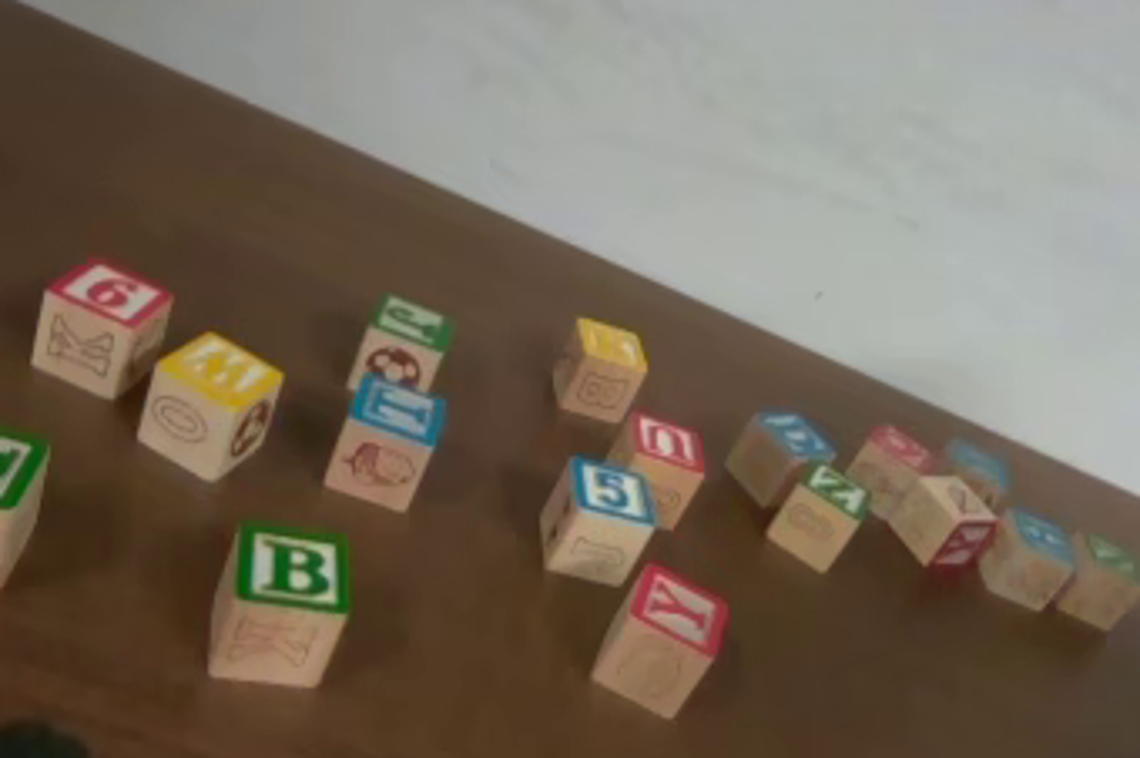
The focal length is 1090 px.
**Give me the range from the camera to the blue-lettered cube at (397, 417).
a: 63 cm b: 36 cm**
b

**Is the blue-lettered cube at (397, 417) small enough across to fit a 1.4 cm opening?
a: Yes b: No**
b

